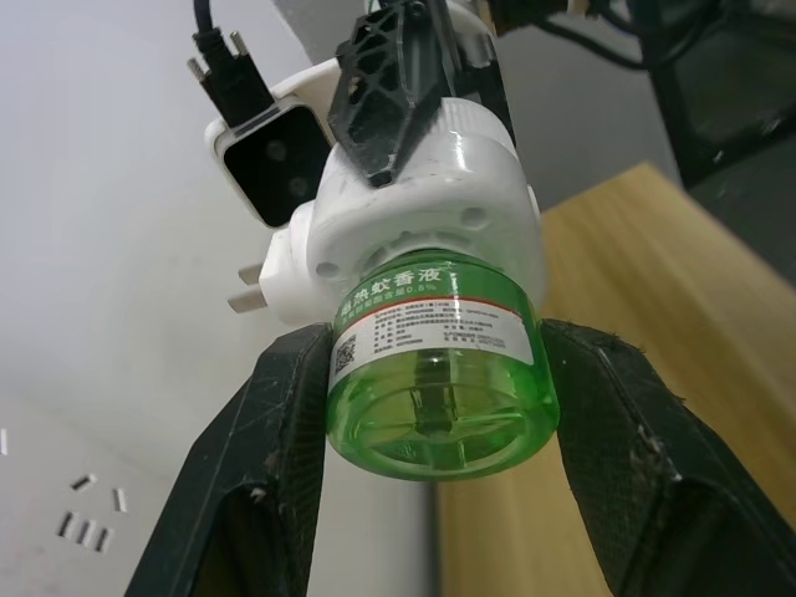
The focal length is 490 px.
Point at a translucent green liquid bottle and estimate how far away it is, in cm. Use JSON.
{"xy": [474, 411], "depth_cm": 7.9}
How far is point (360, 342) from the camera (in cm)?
8.1
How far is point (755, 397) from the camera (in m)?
0.29
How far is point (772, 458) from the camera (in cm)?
26.4
